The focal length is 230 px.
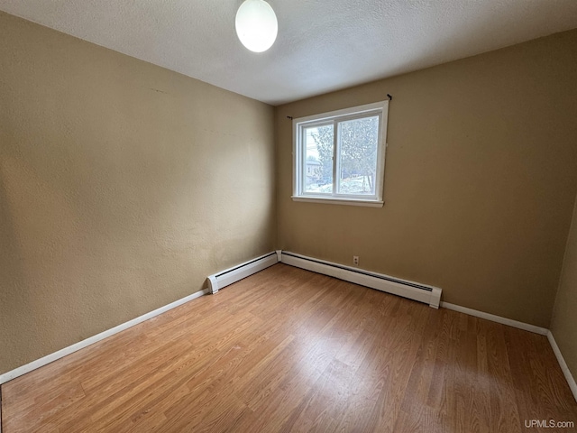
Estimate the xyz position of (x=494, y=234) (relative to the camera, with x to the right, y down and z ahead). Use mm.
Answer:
(1813, 163, 1988)

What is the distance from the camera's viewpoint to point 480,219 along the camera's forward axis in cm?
203

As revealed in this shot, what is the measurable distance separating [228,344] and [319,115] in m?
2.73

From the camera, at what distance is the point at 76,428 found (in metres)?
1.22

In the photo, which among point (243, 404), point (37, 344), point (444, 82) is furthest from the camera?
point (444, 82)

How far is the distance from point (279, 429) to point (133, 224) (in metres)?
1.90

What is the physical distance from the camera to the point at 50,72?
1561mm

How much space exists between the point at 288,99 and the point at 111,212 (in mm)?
2452

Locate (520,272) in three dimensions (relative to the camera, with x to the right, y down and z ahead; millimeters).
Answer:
(1969, 478, 1916)

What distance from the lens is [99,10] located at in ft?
4.58

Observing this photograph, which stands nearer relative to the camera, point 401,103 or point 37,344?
point 37,344

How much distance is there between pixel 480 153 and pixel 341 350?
205 cm

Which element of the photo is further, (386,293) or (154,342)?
(386,293)

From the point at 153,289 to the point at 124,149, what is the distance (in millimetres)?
1312

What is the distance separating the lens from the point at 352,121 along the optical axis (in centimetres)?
276

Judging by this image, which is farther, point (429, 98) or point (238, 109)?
point (238, 109)

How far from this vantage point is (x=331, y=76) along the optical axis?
233 cm

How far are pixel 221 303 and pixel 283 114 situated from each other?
8.70 ft

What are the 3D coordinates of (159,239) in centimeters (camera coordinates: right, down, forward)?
(-126, 22, 221)

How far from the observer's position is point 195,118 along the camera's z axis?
7.81 feet

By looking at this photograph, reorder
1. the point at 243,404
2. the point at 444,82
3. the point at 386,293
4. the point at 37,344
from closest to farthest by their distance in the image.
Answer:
1. the point at 243,404
2. the point at 37,344
3. the point at 444,82
4. the point at 386,293

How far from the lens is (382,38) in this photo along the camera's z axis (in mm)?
1687

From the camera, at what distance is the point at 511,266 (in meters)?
1.95
